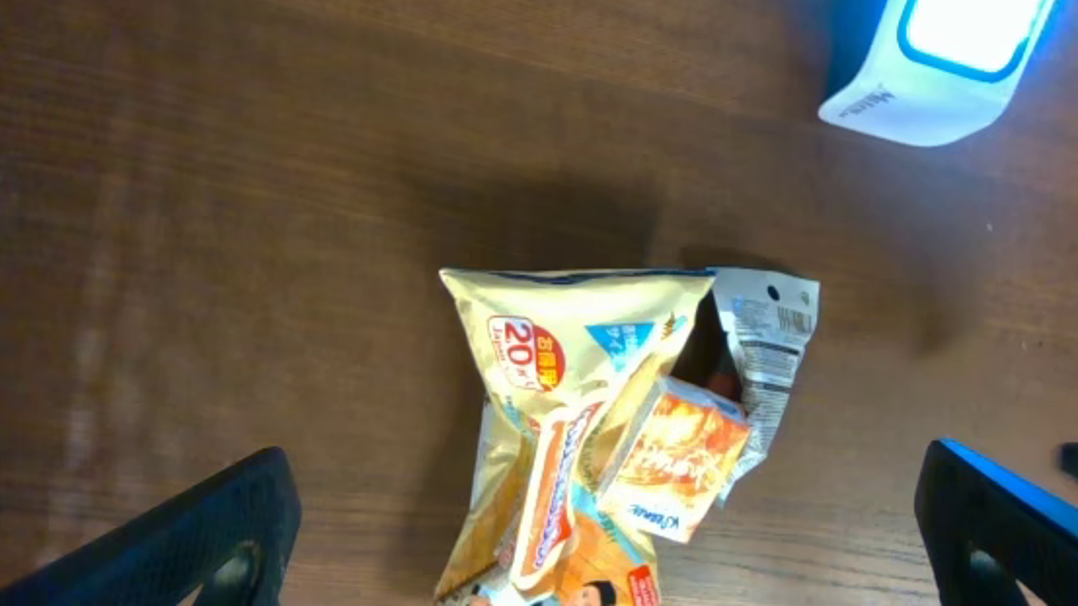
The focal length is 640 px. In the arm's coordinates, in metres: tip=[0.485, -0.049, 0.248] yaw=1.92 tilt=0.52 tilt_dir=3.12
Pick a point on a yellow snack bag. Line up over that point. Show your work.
Yellow snack bag: at (577, 334)
Going straight down, the gripper lands at: (521, 344)
Error right in the picture ≈ 0.026 m
Error up in the picture ≈ 0.003 m
Picture right, in the arm's axes = (cos(yaw), sin(yaw)) = (cos(1.92), sin(1.92)) = (-0.342, 0.940)
Picture up, in the arm's axes = (-sin(yaw), cos(yaw)) = (-0.940, -0.342)
Move = error right * picture right + error up * picture up = 0.026 * (-0.342, 0.940) + 0.003 * (-0.940, -0.342) = (-0.012, 0.023) m
Target = tip + move = (0.485, -0.049) + (-0.012, 0.023) = (0.473, -0.026) m
Length of the move = sqrt((-0.012)^2 + 0.023^2) = 0.026 m
Lined up before the move (within 0.02 m)? 0.026 >= 0.02, so no
